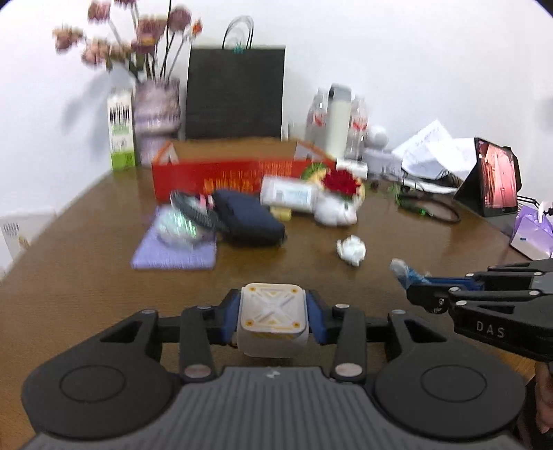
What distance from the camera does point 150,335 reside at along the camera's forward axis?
76mm

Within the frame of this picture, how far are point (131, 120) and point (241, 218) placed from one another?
21.07 inches

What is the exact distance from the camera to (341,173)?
350 mm

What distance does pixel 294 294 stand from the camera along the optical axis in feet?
0.444

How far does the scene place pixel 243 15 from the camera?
55.8 centimetres

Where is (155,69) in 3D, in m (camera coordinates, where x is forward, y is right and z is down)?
(0.507, -0.301, -0.409)

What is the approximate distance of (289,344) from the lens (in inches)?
4.71

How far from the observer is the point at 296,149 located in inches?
25.82

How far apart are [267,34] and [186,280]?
2.394 ft

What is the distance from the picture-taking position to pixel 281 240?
1.026 feet

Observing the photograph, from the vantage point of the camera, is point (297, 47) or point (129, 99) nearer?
point (129, 99)

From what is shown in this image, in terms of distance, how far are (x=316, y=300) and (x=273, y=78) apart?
627 mm

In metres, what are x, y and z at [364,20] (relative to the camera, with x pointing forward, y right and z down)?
(0.597, 0.298, -0.695)

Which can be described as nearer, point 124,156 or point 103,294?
point 103,294

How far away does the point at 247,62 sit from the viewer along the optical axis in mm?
558

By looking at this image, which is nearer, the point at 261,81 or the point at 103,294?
the point at 103,294

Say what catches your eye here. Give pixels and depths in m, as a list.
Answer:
- brown table [104, 277]: 0.238 m

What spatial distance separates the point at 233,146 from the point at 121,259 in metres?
0.433
